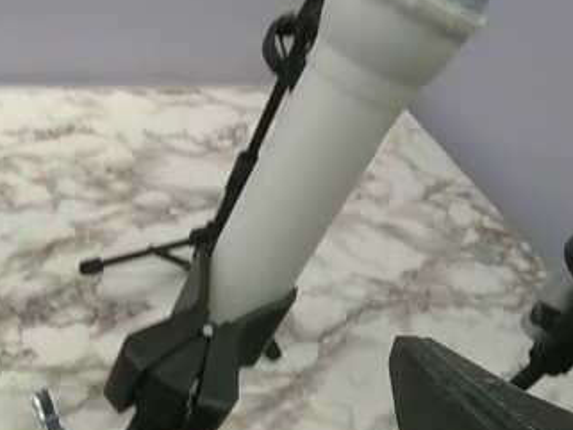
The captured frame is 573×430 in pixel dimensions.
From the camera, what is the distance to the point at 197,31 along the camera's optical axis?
34.68 inches

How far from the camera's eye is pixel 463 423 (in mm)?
106

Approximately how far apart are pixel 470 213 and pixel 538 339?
22.77 inches

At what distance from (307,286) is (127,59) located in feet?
1.19

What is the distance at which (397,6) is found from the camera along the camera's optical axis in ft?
0.66

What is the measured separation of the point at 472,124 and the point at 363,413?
0.57 metres

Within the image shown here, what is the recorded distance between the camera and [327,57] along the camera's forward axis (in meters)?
0.22

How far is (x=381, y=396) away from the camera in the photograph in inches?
26.20

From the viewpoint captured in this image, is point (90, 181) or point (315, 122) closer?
point (315, 122)

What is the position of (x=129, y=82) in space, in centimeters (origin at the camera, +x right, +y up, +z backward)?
(-19.9, 16.6, -88.0)

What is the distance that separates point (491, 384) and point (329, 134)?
0.414 ft

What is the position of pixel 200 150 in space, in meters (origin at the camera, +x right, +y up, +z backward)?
(-0.103, 0.076, -0.835)

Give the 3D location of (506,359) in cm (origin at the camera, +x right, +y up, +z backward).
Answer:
(23.8, -15.9, -77.6)

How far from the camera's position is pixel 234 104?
3.071ft

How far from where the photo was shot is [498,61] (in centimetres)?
102.5

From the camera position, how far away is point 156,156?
795 millimetres

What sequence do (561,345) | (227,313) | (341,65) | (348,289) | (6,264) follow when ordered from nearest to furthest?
(341,65) < (227,313) < (561,345) < (6,264) < (348,289)

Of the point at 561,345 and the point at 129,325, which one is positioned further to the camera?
the point at 129,325

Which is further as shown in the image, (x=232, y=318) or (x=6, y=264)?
(x=6, y=264)

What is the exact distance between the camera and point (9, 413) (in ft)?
1.66

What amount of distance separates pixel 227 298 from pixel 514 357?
611mm

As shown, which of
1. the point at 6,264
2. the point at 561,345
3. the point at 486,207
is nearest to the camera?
the point at 561,345

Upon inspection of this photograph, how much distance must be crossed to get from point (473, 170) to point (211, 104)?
41.2 centimetres
